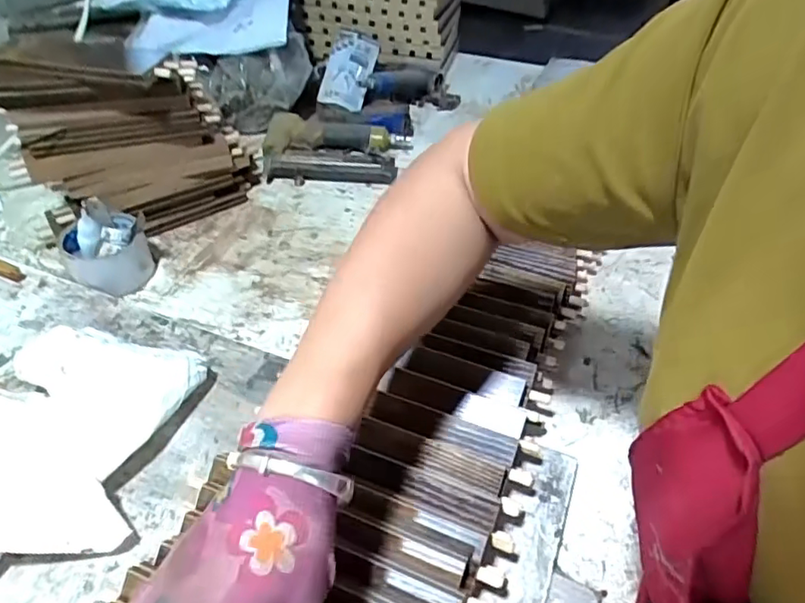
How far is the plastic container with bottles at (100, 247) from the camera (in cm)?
63.6
